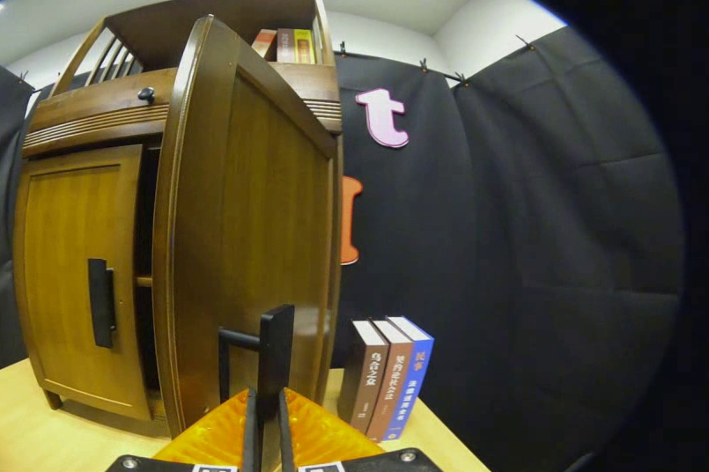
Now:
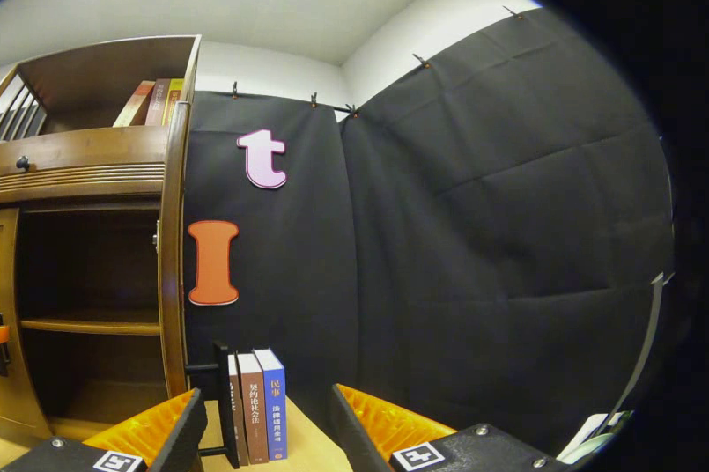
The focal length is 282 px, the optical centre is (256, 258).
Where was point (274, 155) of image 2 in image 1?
[394, 115]
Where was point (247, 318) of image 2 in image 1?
[364, 281]
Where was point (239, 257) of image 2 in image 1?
[361, 216]
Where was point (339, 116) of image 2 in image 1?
[450, 84]
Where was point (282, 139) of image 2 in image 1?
[401, 100]
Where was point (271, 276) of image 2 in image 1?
[394, 241]
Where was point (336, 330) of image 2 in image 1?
[449, 305]
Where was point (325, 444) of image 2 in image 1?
[436, 427]
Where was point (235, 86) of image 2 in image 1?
[343, 46]
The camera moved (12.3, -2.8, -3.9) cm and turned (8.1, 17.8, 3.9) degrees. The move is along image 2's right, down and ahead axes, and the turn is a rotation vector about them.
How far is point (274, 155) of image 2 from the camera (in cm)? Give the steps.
Same point in image 1: (394, 115)
Lens distortion: too large to triangulate
Depth ≈ 111.7 cm
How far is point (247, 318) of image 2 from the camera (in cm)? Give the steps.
Same point in image 1: (364, 281)
Lens distortion: too large to triangulate
Depth ≈ 100.3 cm
